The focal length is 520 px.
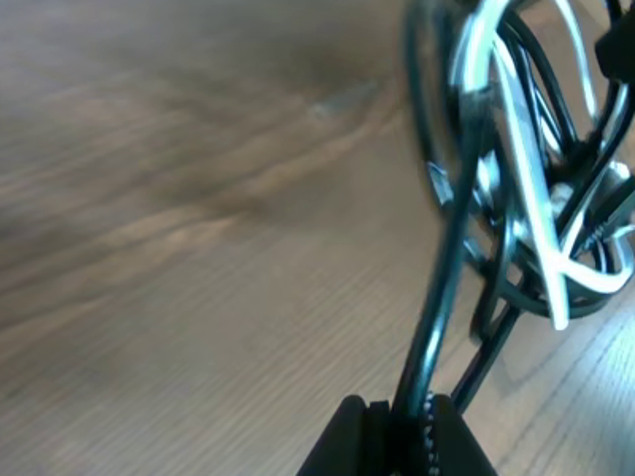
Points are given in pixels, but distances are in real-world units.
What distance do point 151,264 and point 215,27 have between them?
0.21 metres

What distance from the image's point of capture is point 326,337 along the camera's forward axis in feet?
1.11

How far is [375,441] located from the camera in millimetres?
80

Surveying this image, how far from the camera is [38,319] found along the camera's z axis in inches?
11.27

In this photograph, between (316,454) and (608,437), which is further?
(608,437)

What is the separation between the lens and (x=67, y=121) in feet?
1.11

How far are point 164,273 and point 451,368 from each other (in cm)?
20.3

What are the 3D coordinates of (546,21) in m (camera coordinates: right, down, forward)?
(0.301, -0.286, 0.643)

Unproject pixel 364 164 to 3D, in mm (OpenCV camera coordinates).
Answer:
(39, -59, 414)

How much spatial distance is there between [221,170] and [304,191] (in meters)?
0.06

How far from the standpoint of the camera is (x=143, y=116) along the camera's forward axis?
1.186 feet

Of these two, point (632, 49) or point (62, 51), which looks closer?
point (632, 49)

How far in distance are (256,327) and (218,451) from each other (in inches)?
2.87

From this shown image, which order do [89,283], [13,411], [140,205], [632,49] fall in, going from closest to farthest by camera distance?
1. [632,49]
2. [13,411]
3. [89,283]
4. [140,205]

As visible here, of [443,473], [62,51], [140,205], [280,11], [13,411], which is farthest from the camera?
[280,11]

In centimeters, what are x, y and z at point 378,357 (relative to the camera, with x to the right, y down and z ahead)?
(4.2, 8.1, 34.4)

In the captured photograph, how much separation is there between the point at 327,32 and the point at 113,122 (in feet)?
0.69

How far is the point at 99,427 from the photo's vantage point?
10.77 inches

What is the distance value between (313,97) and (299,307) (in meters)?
0.18

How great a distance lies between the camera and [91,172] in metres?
0.33

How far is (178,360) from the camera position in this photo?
300mm

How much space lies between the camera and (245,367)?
0.31 metres
